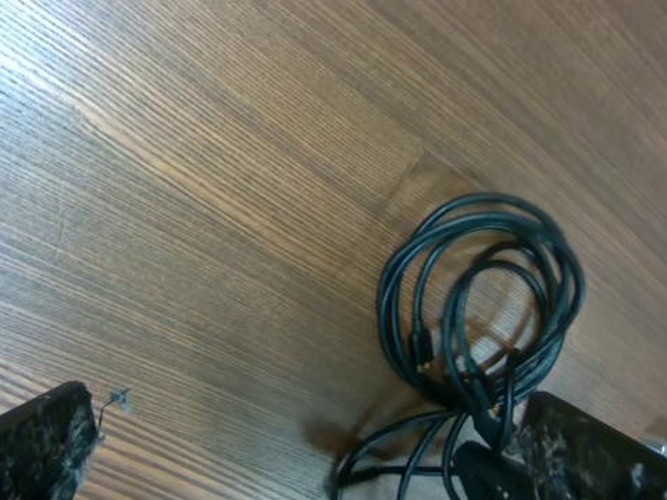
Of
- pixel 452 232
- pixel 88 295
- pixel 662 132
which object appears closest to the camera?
pixel 88 295

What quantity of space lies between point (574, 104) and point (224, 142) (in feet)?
0.76

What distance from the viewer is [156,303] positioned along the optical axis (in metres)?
0.24

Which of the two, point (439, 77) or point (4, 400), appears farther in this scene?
point (439, 77)

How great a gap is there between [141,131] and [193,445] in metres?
0.18

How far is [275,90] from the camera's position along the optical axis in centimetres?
23.9

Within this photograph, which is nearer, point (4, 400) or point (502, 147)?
point (4, 400)

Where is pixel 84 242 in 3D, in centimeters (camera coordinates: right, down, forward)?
(-12.6, -0.4, 22.1)

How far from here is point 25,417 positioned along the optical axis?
7.2cm

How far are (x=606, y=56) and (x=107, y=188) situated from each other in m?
0.32

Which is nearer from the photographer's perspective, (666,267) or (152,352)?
(152,352)

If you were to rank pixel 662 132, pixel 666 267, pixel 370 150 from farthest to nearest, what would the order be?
1. pixel 666 267
2. pixel 662 132
3. pixel 370 150

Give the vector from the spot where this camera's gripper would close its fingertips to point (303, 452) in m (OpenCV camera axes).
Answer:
(-0.014, 0.094, 0.189)

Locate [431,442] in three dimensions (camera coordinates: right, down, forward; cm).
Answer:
(6.8, 13.4, 31.5)

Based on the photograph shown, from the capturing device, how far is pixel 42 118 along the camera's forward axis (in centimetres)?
20.6

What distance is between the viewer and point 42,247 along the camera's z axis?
0.22m

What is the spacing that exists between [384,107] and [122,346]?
7.74 inches

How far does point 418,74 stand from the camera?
0.26 metres

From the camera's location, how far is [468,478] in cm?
27.7

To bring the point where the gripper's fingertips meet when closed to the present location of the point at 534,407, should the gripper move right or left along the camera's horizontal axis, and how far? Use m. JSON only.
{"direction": "right", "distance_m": 0.046}

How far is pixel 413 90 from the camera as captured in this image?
0.27m

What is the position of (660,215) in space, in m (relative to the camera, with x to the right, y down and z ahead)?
(0.245, -0.026, 0.347)

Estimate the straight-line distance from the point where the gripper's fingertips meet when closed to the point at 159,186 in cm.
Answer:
17.2

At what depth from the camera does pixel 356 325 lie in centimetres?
28.0

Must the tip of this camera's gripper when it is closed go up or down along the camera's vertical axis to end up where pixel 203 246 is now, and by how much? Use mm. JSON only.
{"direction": "up", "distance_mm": 36}

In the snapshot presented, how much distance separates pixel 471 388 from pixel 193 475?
0.18m

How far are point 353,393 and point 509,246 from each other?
0.14 meters
